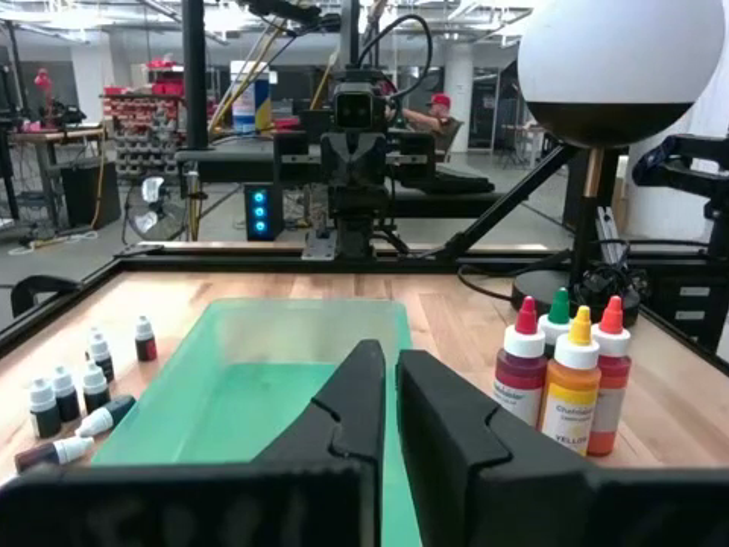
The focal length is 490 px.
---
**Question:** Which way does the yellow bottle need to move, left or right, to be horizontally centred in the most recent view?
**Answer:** left

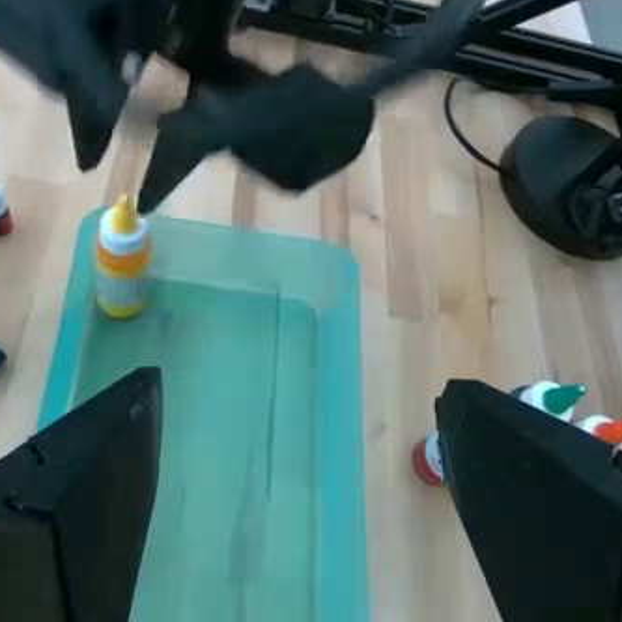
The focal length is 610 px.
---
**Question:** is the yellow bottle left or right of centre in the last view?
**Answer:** left

